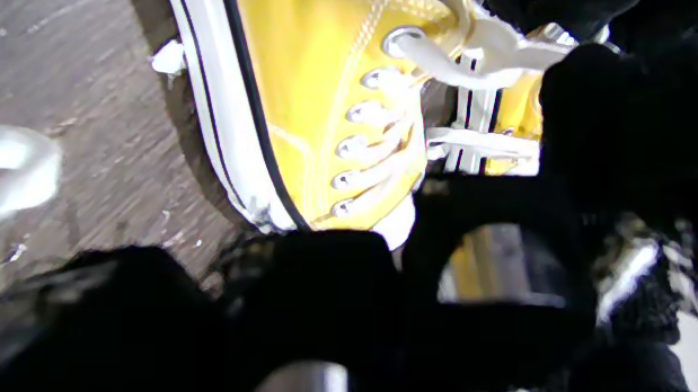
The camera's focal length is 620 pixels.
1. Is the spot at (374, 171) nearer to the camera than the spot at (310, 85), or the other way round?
The spot at (310, 85)
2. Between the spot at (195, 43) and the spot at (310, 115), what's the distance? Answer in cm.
4.0 cm
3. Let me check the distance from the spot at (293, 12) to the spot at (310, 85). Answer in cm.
2.5 cm
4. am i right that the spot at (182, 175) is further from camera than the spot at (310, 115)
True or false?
True
